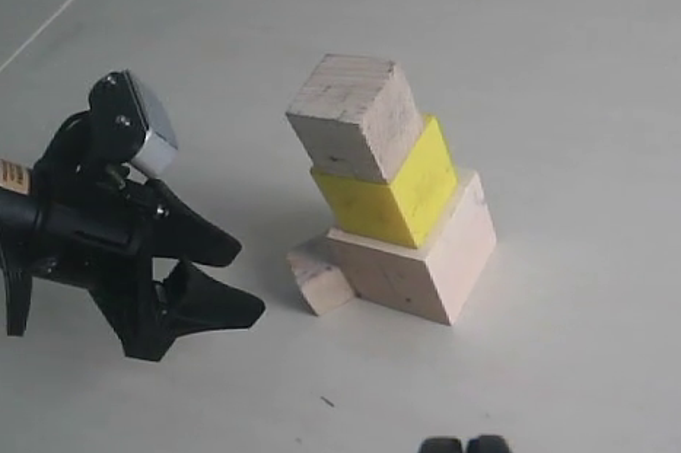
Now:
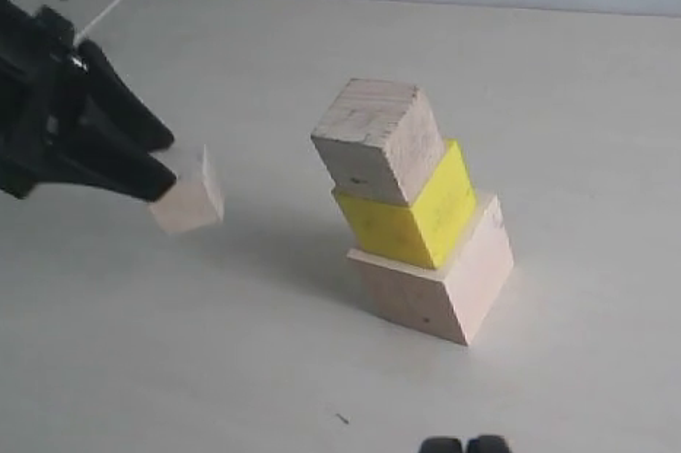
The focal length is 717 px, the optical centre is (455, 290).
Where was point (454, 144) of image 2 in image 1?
[433, 120]
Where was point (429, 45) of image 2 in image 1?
[408, 19]
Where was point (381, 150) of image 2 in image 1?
[358, 127]
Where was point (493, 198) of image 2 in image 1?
[474, 175]
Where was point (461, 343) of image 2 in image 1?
[444, 322]
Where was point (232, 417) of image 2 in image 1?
[215, 401]
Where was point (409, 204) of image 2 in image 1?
[387, 182]
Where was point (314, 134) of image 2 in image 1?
[289, 112]
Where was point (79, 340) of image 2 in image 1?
[57, 326]
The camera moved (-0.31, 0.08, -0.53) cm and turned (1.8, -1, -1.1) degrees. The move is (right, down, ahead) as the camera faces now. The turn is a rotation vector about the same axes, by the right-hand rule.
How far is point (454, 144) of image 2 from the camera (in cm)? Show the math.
In image 1: (433, 120)
Lens distortion: small
Without the rotation = (433, 120) rotated by (-1.8, 1, 1.1) degrees = (449, 143)
Disparity in x = 449 - 454 = -5 px, too small to triangulate
Depth by eye ~ 44.3 cm
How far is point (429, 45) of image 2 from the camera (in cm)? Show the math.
In image 1: (408, 19)
Lens distortion: small
Without the rotation = (408, 19) rotated by (-1.8, 1, 1.1) degrees = (426, 44)
Disparity in x = 426 - 429 = -3 px, too small to triangulate
Depth by eye ~ 77.0 cm
